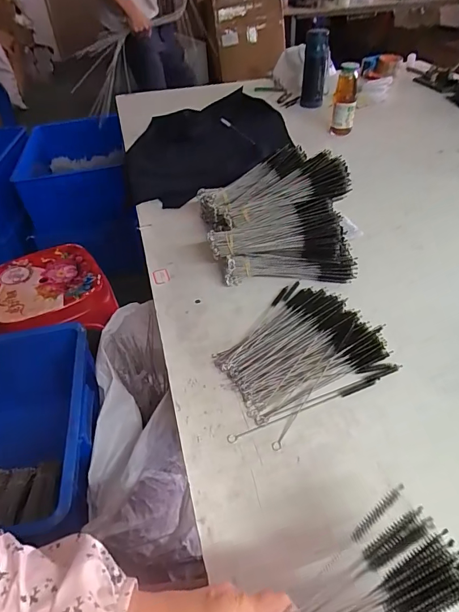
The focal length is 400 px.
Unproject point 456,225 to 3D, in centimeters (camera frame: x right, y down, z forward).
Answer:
(41.2, -14.7, 73.0)

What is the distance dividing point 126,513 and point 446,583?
49.8 cm

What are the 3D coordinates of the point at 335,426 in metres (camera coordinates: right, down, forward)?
(0.121, 0.137, 0.458)

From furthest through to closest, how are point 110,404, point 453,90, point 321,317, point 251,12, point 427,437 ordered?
1. point 251,12
2. point 453,90
3. point 110,404
4. point 321,317
5. point 427,437

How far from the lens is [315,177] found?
61.3 cm

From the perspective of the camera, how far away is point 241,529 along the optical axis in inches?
14.95

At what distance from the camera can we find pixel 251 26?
7.385 feet

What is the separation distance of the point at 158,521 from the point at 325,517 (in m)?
0.393

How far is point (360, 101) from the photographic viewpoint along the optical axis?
1.252m

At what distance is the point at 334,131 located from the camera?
1.083m

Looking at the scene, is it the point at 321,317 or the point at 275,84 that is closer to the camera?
the point at 321,317

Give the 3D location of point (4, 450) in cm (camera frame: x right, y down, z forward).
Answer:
(-56.2, 36.2, 100.3)

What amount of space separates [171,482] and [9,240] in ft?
4.266

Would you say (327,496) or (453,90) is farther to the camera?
(453,90)

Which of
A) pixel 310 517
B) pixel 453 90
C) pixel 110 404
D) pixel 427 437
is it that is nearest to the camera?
pixel 310 517

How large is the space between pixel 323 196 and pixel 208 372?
1.061 ft

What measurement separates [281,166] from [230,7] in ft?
6.624

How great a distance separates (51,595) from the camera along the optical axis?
26.7 cm

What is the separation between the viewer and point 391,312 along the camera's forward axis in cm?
56.9

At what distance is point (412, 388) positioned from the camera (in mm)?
486

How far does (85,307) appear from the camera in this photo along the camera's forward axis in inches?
38.76

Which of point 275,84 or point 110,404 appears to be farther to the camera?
point 275,84

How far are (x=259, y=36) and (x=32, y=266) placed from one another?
202.8cm
